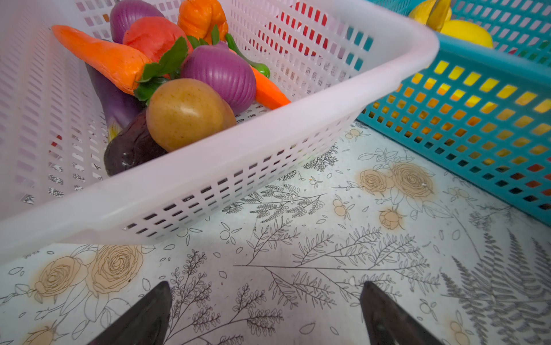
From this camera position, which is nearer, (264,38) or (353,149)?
(353,149)

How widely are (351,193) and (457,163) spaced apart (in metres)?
0.109

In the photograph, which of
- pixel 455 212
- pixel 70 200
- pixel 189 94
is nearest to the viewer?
pixel 70 200

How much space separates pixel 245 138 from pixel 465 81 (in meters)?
0.177

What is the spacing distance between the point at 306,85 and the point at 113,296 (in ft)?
0.802

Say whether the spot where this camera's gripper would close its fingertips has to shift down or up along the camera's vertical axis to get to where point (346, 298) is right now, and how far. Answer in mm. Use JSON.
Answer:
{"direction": "down", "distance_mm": 30}

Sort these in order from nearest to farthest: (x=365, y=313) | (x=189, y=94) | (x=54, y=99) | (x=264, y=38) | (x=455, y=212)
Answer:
(x=365, y=313), (x=189, y=94), (x=54, y=99), (x=455, y=212), (x=264, y=38)

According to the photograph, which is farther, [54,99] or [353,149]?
[353,149]

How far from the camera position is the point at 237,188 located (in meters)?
0.145

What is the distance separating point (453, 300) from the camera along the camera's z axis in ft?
0.467

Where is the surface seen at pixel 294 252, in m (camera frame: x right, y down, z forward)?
(0.022, 0.056, 0.159)

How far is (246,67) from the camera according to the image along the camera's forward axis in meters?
0.188

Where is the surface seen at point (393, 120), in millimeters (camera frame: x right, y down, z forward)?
(137, -61, 209)

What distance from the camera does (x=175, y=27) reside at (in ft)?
0.705

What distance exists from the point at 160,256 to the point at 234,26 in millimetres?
306

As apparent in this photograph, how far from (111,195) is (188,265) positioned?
0.340 feet

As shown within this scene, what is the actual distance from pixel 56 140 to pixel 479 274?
0.332 metres

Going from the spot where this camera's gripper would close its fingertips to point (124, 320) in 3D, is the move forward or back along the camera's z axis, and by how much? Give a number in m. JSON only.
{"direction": "back", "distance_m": 0.025}

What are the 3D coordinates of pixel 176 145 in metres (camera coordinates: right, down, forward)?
(-0.064, -0.023, 0.134)

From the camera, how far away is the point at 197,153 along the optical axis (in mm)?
75

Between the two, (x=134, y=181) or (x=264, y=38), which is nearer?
(x=134, y=181)

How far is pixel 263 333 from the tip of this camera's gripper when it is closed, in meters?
0.058

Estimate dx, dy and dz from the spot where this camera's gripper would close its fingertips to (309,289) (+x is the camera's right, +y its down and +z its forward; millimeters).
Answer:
(32, 26, 51)

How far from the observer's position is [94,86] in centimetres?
20.9

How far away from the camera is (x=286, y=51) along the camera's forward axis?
0.227 m

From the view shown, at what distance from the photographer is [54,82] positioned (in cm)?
16.7

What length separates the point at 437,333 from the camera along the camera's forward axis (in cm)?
13.2
